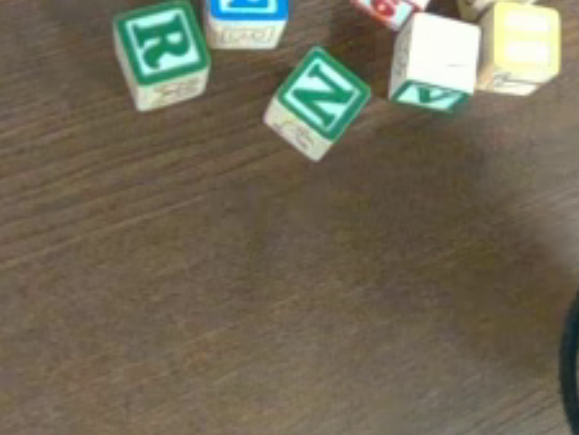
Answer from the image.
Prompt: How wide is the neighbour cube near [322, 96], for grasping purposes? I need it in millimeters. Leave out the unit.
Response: 29

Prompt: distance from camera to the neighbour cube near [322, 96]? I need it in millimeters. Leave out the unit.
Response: 334

